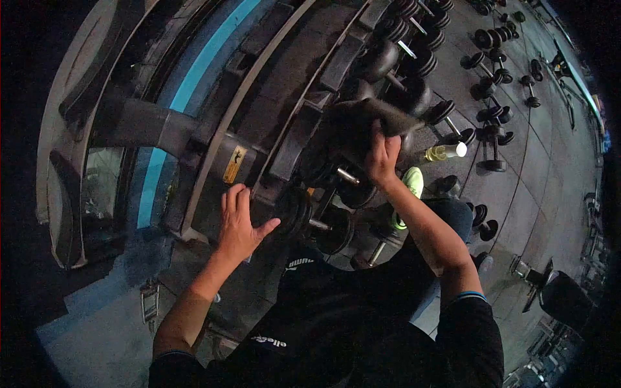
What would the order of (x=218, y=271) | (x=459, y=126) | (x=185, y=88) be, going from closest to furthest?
(x=218, y=271) → (x=185, y=88) → (x=459, y=126)

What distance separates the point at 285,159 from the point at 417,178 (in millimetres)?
688

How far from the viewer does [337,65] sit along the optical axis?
347mm

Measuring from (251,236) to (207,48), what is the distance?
3.072 ft

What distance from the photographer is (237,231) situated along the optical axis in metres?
0.349

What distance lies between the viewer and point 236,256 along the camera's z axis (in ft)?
1.127

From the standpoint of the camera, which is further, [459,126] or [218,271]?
[459,126]

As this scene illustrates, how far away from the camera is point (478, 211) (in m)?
0.764

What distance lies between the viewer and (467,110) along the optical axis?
0.807 metres

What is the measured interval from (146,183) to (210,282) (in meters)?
0.829

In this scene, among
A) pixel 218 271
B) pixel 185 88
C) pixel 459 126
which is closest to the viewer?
pixel 218 271

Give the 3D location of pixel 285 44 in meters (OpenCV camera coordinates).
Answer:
(-0.082, -0.487, 0.492)

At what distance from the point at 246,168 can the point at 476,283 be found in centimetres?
51.2

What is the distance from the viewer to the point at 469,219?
2.553 ft

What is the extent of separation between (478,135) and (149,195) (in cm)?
190.2

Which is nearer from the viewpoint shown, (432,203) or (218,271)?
(218,271)

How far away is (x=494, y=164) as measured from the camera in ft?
2.707

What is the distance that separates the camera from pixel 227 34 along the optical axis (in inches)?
27.73

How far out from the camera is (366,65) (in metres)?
0.506

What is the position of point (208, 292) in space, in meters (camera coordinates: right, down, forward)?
(-0.194, 0.180, 0.313)

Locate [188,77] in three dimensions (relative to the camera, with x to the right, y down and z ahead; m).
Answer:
(-0.579, -0.568, 0.685)

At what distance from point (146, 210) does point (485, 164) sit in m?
1.994

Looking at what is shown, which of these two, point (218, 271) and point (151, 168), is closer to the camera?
point (218, 271)
